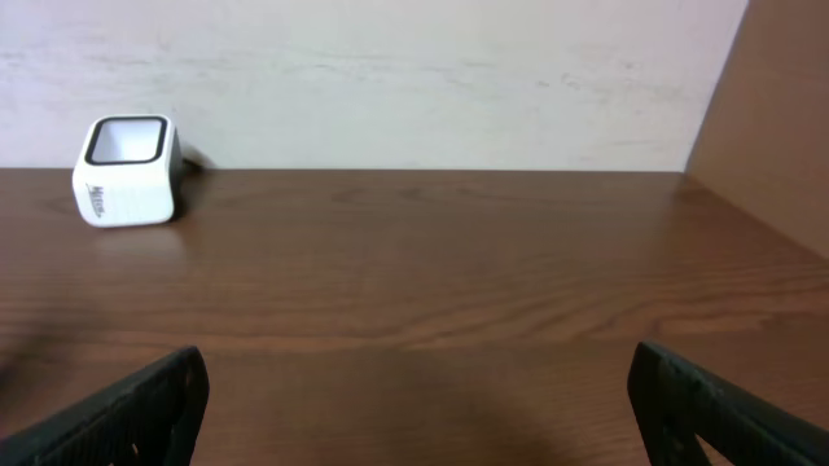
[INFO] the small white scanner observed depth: 17 in.
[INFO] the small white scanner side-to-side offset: Left: 11 in.
